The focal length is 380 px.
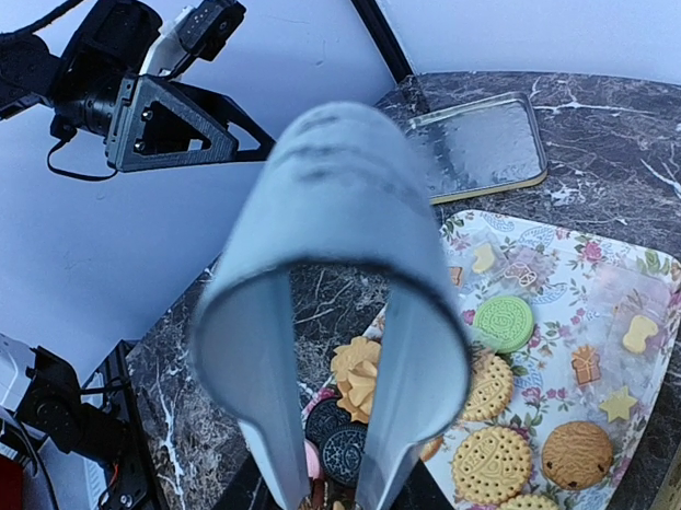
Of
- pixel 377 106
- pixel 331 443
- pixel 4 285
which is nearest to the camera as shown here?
pixel 331 443

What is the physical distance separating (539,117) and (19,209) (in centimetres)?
69.6

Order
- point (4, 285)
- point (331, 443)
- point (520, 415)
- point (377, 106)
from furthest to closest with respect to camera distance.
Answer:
point (377, 106)
point (4, 285)
point (331, 443)
point (520, 415)

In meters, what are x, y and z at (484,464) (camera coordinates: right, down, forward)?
(0.085, 0.122, 0.184)

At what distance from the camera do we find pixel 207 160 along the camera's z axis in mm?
221

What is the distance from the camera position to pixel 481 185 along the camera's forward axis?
0.36 metres

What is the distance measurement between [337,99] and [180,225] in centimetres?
35.4

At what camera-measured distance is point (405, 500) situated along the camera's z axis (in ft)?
0.20

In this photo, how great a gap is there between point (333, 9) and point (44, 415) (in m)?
0.73

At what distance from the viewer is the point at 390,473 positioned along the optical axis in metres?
0.06

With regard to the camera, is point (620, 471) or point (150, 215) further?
point (150, 215)

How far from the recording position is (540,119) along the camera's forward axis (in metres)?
0.38

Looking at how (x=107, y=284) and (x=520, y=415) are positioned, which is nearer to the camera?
(x=520, y=415)

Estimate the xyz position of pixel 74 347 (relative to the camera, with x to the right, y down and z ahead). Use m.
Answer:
(-0.430, 0.150, 0.490)

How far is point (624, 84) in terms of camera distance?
0.34 metres

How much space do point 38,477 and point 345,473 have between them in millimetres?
580

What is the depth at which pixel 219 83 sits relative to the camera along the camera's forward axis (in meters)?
0.52

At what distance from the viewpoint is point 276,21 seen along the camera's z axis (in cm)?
53.2

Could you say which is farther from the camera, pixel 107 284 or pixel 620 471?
pixel 107 284

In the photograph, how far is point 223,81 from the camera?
1.699 feet

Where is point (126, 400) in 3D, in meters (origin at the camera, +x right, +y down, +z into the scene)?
(-0.278, 0.189, 0.408)

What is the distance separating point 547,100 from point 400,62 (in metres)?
0.36

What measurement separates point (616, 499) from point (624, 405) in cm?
5.6
